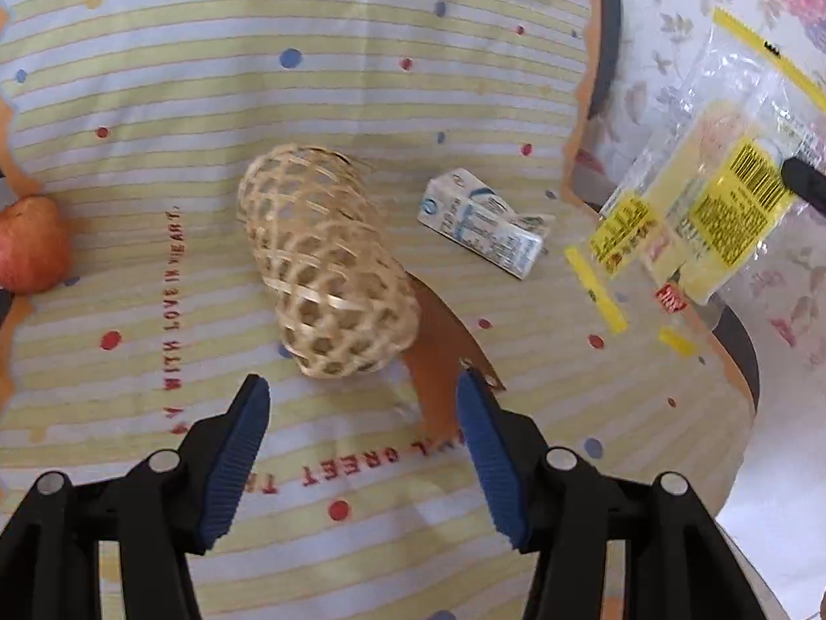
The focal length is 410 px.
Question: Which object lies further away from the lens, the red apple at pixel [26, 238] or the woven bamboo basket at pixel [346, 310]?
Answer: The red apple.

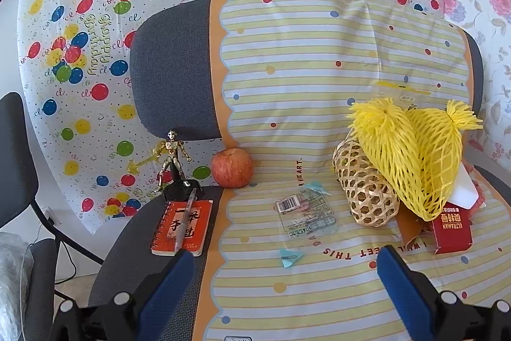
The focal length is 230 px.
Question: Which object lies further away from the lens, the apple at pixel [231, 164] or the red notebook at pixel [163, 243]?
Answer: The apple.

